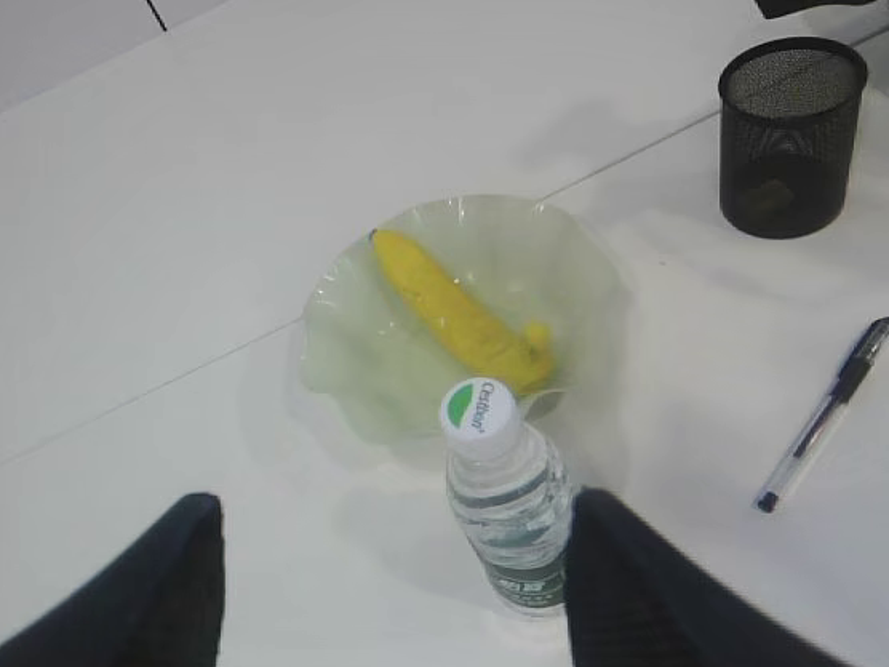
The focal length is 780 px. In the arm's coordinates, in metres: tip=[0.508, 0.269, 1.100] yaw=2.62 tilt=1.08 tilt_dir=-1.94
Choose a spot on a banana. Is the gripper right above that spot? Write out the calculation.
Banana: pixel (475, 336)
Where the gripper would land: below the picture
Gap right in the picture ≈ -0.023 m
Gap up in the picture ≈ 0.283 m
Picture right, in the arm's axes = (cos(yaw), sin(yaw)) = (cos(2.62), sin(2.62)) = (-0.867, 0.498)
Picture up, in the arm's axes = (-sin(yaw), cos(yaw)) = (-0.498, -0.867)
Move = gap right · picture right + gap up · picture up = -0.023 · (-0.867, 0.498) + 0.283 · (-0.498, -0.867) = (-0.121, -0.257) m
Goal = tip + move = (0.508, 0.269) + (-0.121, -0.257) = (0.387, 0.012) m
Distance to move = √((-0.121)² + (-0.257)²) = 0.284 m
Lined up (within 0.02 m)? 0.284 ≥ 0.02, so no
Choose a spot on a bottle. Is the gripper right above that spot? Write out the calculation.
Bottle: pixel (510, 491)
Where the gripper would land: below the picture
Gap right in the picture ≈ -0.002 m
Gap up in the picture ≈ 0.115 m
Picture right, in the arm's axes = (cos(yaw), sin(yaw)) = (cos(2.62), sin(2.62)) = (-0.867, 0.498)
Picture up, in the arm's axes = (-sin(yaw), cos(yaw)) = (-0.498, -0.867)
Move = gap right · picture right + gap up · picture up = -0.002 · (-0.867, 0.498) + 0.115 · (-0.498, -0.867) = (-0.056, -0.101) m
Goal = tip + move = (0.508, 0.269) + (-0.056, -0.101) = (0.452, 0.168) m
Distance to move = √((-0.056)² + (-0.101)²) = 0.115 m
Lined up (within 0.02 m)? 0.115 ≥ 0.02, so no
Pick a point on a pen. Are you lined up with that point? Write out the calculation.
Pen: pixel (790, 471)
Where the gripper would land: below the picture
Gap right in the picture ≈ 0.141 m
Gap up in the picture ≈ 0.179 m
Picture right, in the arm's axes = (cos(yaw), sin(yaw)) = (cos(2.62), sin(2.62)) = (-0.867, 0.498)
Picture up, in the arm's axes = (-sin(yaw), cos(yaw)) = (-0.498, -0.867)
Move = gap right · picture right + gap up · picture up = 0.141 · (-0.867, 0.498) + 0.179 · (-0.498, -0.867) = (-0.211, -0.085) m
Goal = tip + move = (0.508, 0.269) + (-0.211, -0.085) = (0.297, 0.184) m
Distance to move = √((-0.211)² + (-0.085)²) = 0.227 m
Lined up (within 0.02 m)? 0.227 ≥ 0.02, so no
